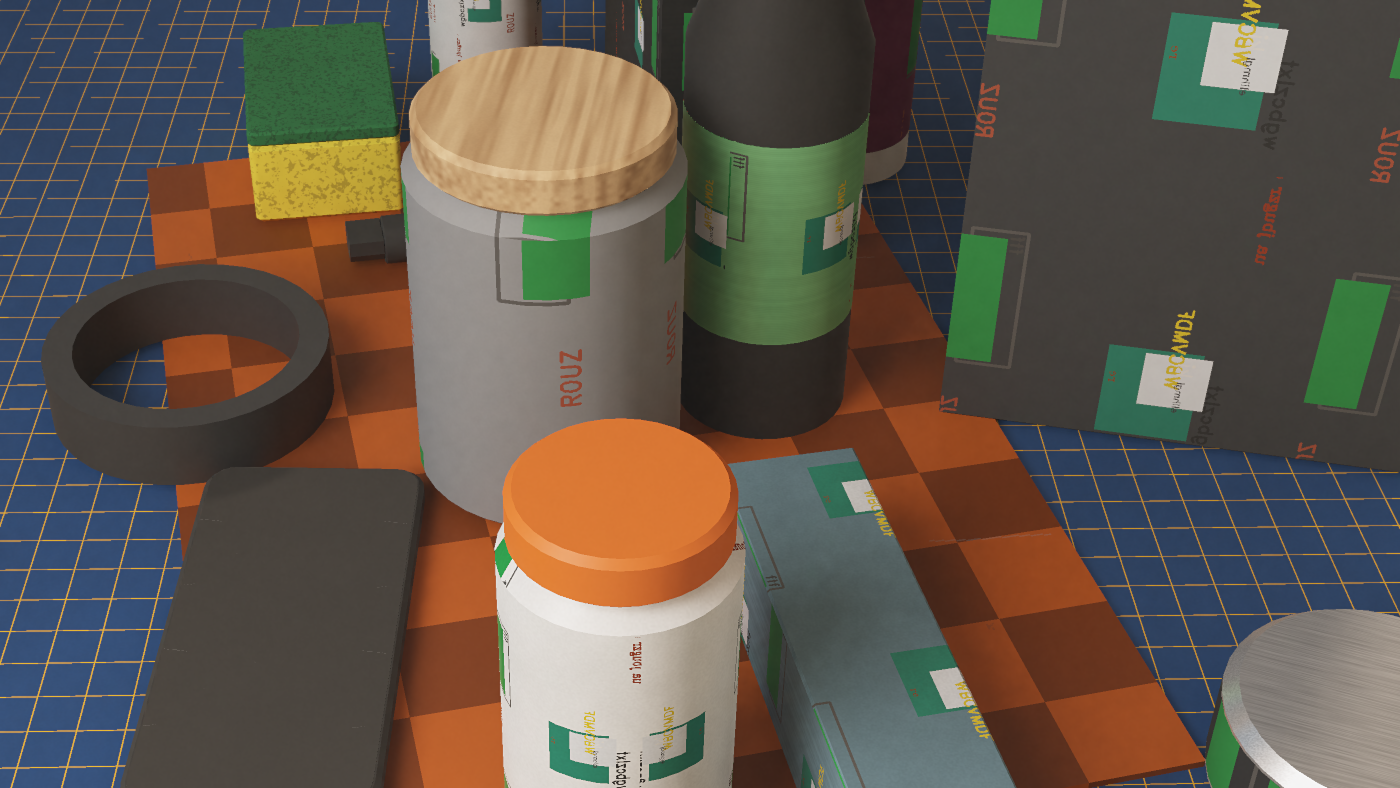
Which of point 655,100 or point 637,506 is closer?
point 637,506

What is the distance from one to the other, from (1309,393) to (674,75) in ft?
0.807

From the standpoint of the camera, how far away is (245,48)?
82.7cm

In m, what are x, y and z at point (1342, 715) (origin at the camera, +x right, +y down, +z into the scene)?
(0.176, 0.088, 0.553)

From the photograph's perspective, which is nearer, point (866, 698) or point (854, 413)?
point (866, 698)

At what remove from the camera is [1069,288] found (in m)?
0.671

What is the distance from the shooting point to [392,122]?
78.2 centimetres

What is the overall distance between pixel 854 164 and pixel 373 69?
255mm

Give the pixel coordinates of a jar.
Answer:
(540, 257)

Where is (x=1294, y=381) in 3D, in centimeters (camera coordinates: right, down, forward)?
(19.9, -0.4, 67.7)

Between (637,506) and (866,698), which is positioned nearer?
(637,506)

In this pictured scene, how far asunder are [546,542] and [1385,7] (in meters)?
0.308

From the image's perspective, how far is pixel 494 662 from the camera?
1.987ft

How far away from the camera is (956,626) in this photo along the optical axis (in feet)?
2.048

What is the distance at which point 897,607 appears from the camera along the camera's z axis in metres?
0.570

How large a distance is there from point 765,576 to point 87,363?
27.1 cm

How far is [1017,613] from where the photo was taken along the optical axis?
0.630 meters

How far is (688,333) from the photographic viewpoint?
0.688 m
